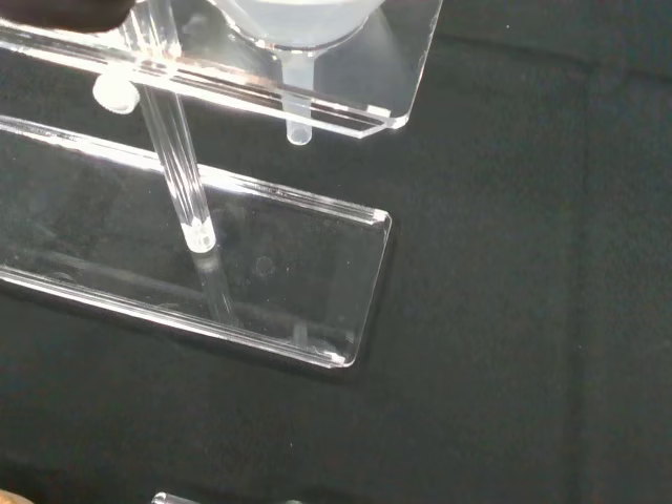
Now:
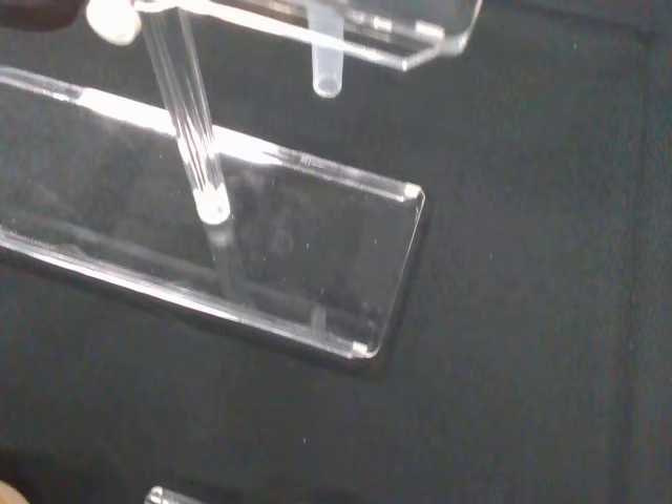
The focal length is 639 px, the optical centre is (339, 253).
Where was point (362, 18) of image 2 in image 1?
[325, 103]
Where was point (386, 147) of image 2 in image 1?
[356, 175]
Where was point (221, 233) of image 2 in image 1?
[207, 260]
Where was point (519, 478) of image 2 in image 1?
[482, 469]
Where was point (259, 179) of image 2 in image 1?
[241, 209]
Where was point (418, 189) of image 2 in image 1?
[385, 213]
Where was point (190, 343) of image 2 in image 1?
[184, 362]
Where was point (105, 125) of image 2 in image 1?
[97, 166]
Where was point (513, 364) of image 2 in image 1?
[475, 368]
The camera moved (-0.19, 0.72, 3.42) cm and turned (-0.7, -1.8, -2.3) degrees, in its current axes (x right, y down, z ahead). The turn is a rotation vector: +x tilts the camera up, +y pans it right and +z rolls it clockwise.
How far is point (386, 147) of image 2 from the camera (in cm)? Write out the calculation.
In image 1: (356, 175)
Lens distortion: small
Corrected for the turn = (356, 175) rotated by (0.7, 1.8, 2.3) degrees = (379, 168)
Parallax in y = 168 - 147 = 21 px
Pixels from centre = 168 - 253 = -85 px
Depth = (focal length × move down - pixels from centre × move ahead) / parallax = (639 × 0.72 - (-85) × 3.42) / 21 = (460.08 - (-290.7)) / 21 = 750.78 / 21 = 35.8 cm
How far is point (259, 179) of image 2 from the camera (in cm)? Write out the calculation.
In image 1: (241, 209)
Lens distortion: small
Corrected for the turn = (241, 209) rotated by (0.7, 1.8, 2.3) degrees = (263, 198)
Parallax in y = 198 - 179 = 19 px
Pixels from centre = 198 - 253 = -55 px
Depth = (focal length × move down - pixels from centre × move ahead) / parallax = (639 × 0.72 - (-55) × 3.42) / 19 = (460.08 - (-188.1)) / 19 = 648.18 / 19 = 34.1 cm
